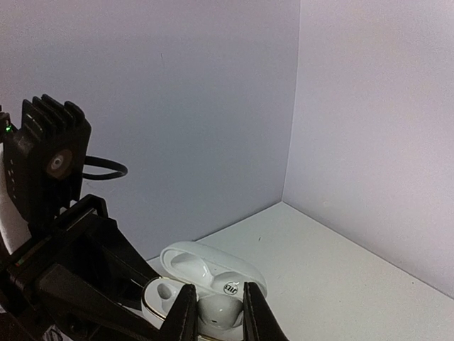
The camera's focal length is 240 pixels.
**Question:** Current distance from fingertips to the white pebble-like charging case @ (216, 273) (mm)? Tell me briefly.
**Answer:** Around 15 mm to the white pebble-like charging case.

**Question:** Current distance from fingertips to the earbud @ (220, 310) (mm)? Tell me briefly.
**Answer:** Around 7 mm to the earbud @ (220, 310).

